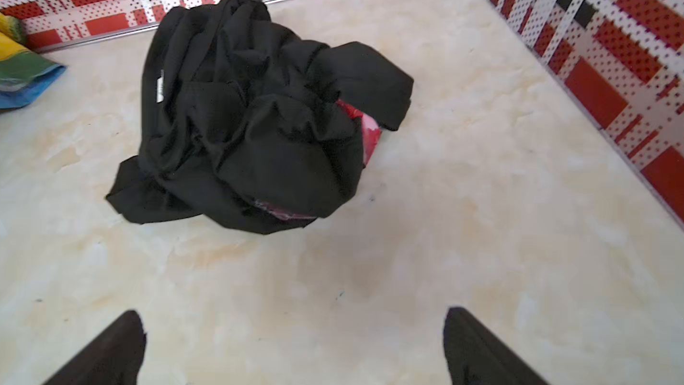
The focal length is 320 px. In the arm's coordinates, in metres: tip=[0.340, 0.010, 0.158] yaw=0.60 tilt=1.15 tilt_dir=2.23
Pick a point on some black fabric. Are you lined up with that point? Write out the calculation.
Black fabric: pixel (251, 136)
Where the gripper would land, going straight down: (324, 381)
Error right in the image ≈ -0.040 m
Error up in the image ≈ 0.135 m
Image right, in the arm's axes = (cos(yaw), sin(yaw)) = (cos(0.60), sin(0.60)) = (0.825, 0.565)
Image up, in the arm's axes = (-sin(yaw), cos(yaw)) = (-0.565, 0.825)
Move = error right × image right + error up × image up = -0.040 × (0.825, 0.565) + 0.135 × (-0.565, 0.825) = (-0.109, 0.089) m
New position = tip + move = (0.340, 0.010) + (-0.109, 0.089) = (0.231, 0.099) m
Length of the move = √((-0.109)² + 0.089²) = 0.141 m
Lined up (within 0.02 m)? 0.141 ≥ 0.02, so no
